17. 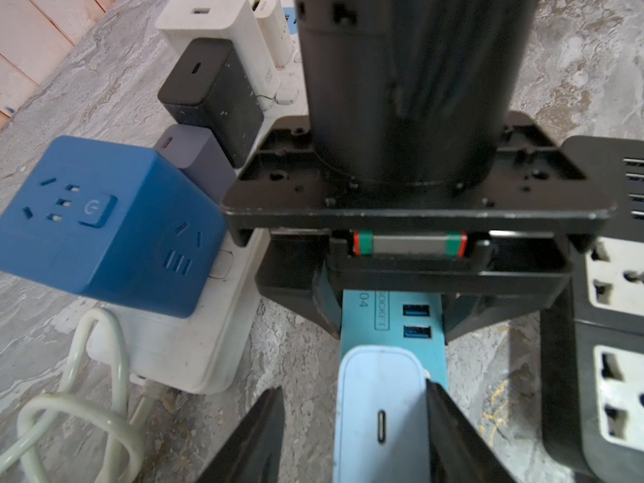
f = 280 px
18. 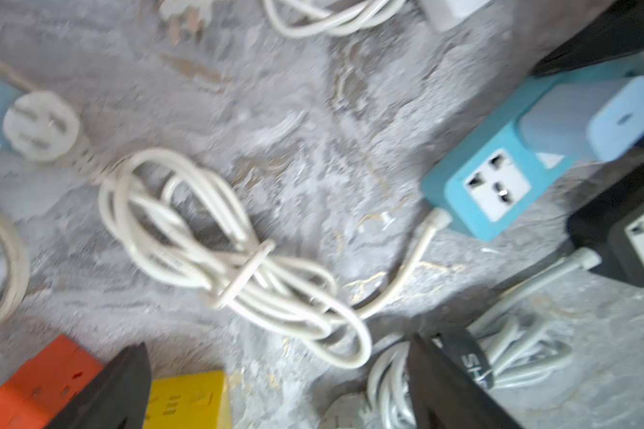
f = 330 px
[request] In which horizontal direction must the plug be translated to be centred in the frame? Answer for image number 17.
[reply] right
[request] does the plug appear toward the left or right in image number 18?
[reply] left
